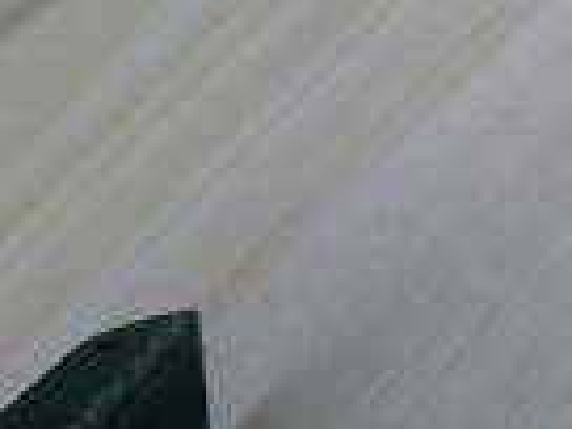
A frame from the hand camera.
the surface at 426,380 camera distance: 4in.
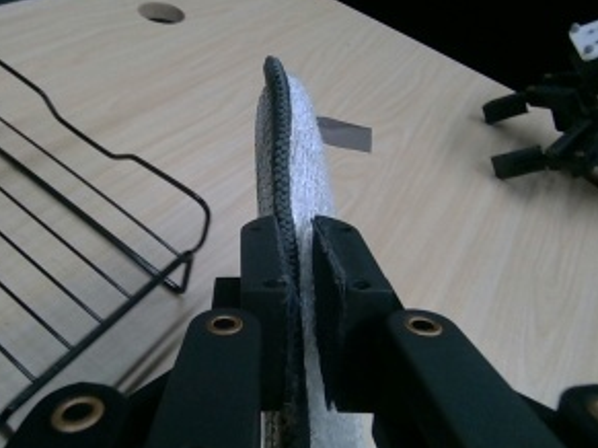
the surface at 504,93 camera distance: 22in.
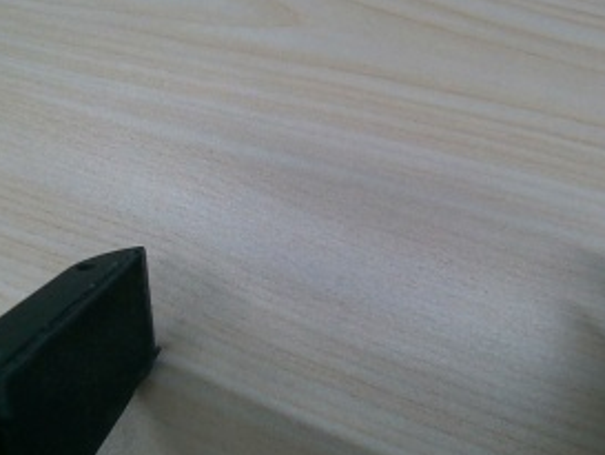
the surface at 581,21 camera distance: 5in.
